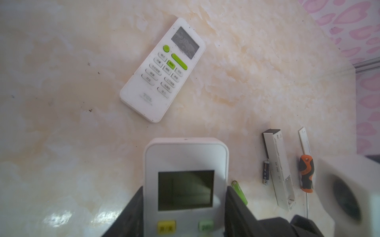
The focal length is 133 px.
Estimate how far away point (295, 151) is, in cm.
32.0
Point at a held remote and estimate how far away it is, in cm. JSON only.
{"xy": [186, 160], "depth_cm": 8.1}
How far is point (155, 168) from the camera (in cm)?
8.0
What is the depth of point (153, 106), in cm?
16.1
